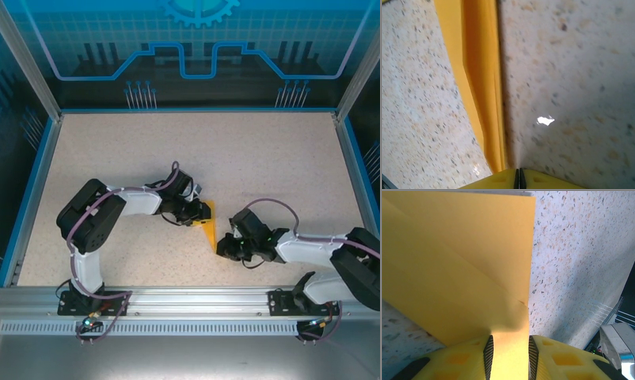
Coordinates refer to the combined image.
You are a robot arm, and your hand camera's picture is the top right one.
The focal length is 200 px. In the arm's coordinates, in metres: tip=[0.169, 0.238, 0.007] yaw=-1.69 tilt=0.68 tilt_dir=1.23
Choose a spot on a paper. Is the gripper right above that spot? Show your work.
Paper: pixel (477, 56)
Going straight down, the gripper lands at: (522, 177)
Gap right in the picture ≈ -0.019 m
Gap up in the picture ≈ 0.055 m
Picture right, in the arm's axes = (cos(yaw), sin(yaw)) = (cos(-1.69), sin(-1.69)) = (-0.119, -0.993)
Picture up, in the arm's axes = (-sin(yaw), cos(yaw)) = (0.993, -0.119)
Move = gap right · picture right + gap up · picture up = -0.019 · (-0.119, -0.993) + 0.055 · (0.993, -0.119) = (0.057, 0.012) m
New position = tip + move = (0.169, 0.238) + (0.057, 0.012) = (0.226, 0.250) m
Length of the move = √(0.057² + 0.012²) = 0.058 m
Lined up (within 0.02 m)? 0.058 ≥ 0.02, so no
